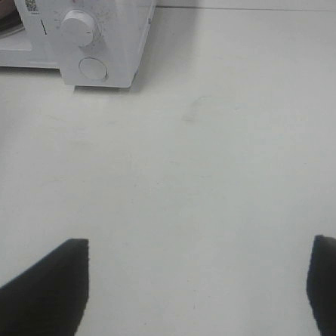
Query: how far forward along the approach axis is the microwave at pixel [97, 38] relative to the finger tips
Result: 15.4 in.
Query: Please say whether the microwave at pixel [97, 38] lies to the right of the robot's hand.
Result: No.
